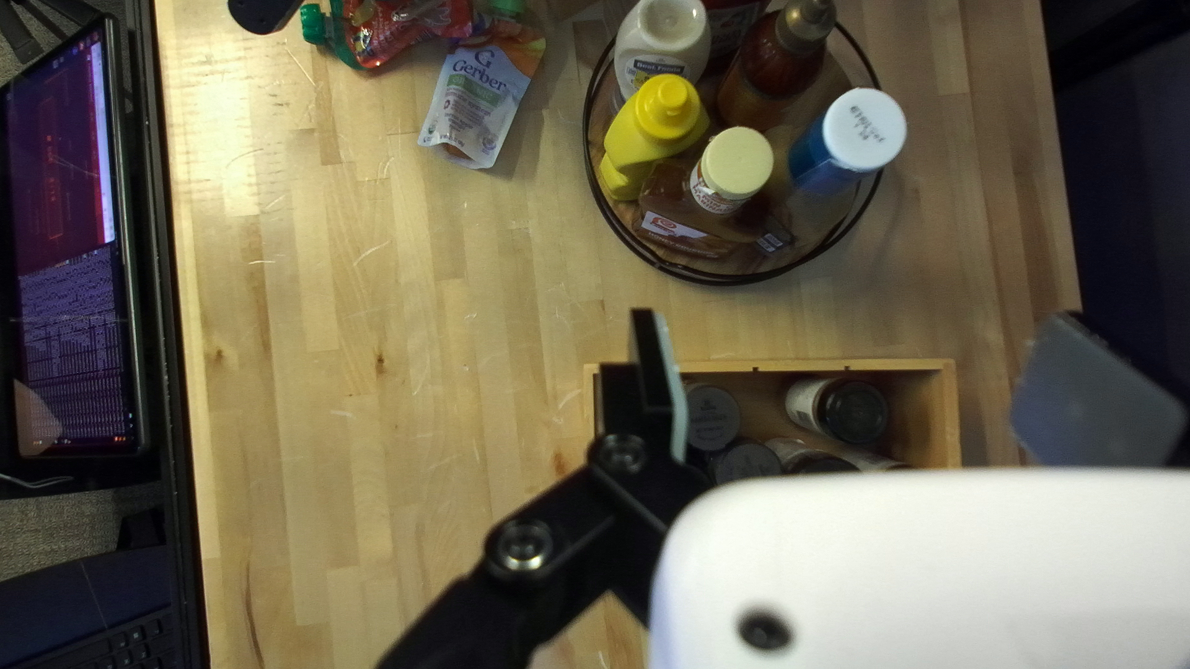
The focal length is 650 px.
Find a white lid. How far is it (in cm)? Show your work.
Location: (865, 117)
Endpoints: (834, 159), (893, 99)
Span in the image = sqrt((893 - 834)^2 + (159 - 99)^2) = 84 px
True span: about 4.2 cm
Distance from the camera = focal length * true span / span in the image = 650 * 4.2 / 84 = 32.5 cm
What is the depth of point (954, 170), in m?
0.561
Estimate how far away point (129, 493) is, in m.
1.569
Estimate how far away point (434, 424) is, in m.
0.545
